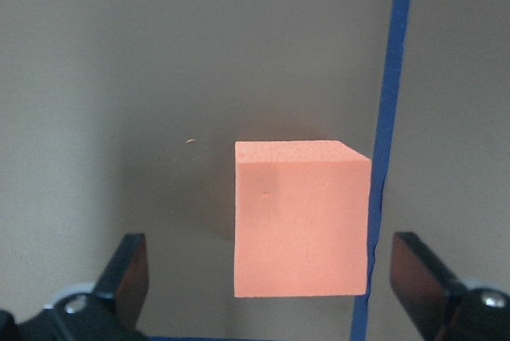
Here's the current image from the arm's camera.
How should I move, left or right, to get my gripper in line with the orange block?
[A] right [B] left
[A] right
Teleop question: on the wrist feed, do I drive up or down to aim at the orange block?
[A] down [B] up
[B] up
